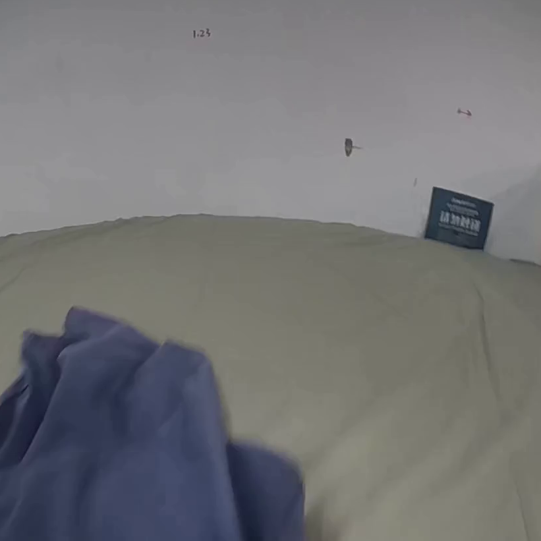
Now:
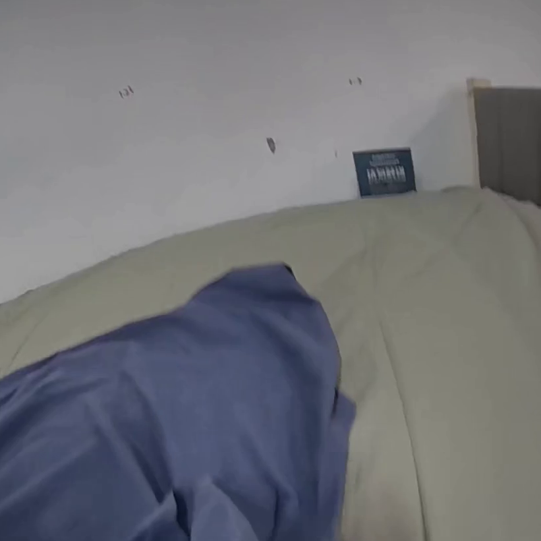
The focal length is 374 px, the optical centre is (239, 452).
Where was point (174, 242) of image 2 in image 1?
[205, 224]
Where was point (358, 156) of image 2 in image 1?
[438, 193]
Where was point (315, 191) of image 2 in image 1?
[380, 214]
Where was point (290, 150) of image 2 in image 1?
[367, 161]
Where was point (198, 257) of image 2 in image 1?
[238, 256]
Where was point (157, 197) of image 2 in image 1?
[196, 164]
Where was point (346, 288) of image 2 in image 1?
[463, 392]
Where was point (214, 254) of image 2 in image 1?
[261, 259]
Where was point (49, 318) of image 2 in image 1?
[21, 283]
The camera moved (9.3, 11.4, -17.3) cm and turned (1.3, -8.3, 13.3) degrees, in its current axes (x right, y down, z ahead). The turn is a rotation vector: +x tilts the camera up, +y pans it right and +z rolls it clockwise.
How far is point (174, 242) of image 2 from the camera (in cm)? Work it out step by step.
Same point in image 1: (205, 224)
Lens distortion: too large to triangulate
Estimated depth ≈ 86.2 cm
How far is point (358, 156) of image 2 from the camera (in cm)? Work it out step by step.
Same point in image 1: (438, 193)
Lens distortion: too large to triangulate
Estimated depth ≈ 81.2 cm
